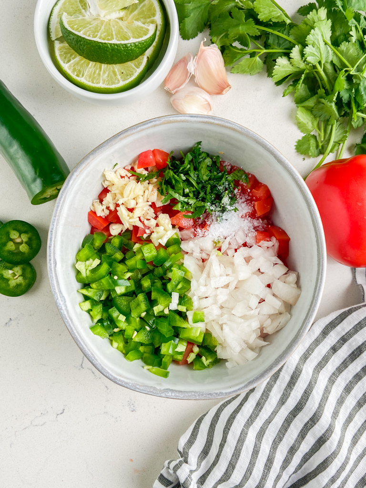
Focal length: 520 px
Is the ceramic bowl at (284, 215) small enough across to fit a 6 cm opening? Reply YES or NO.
NO

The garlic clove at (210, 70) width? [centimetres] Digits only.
1.8

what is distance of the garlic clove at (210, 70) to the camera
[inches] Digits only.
11.9

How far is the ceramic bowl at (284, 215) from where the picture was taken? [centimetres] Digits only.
29.0

